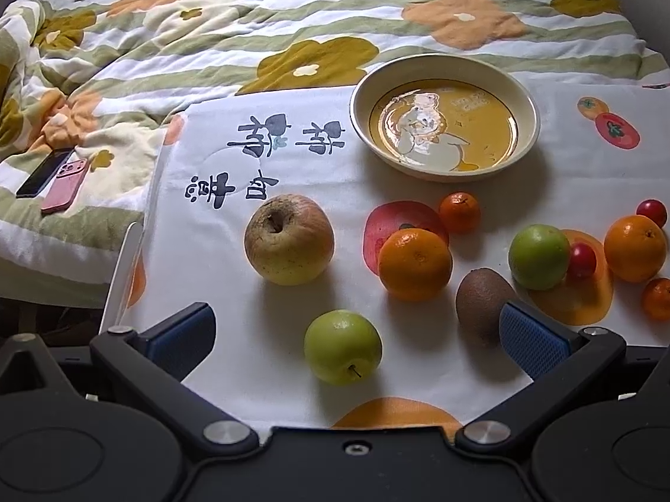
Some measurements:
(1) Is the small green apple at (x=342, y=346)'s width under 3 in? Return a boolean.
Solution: true
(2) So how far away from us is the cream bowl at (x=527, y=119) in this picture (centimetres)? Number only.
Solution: 44.9
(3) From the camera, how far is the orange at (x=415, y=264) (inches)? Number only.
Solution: 13.0
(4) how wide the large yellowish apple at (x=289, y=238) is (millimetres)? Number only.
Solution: 70
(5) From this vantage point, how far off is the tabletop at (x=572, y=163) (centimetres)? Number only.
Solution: 43.9
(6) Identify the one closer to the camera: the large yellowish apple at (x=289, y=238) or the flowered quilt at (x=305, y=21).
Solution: large yellowish apple
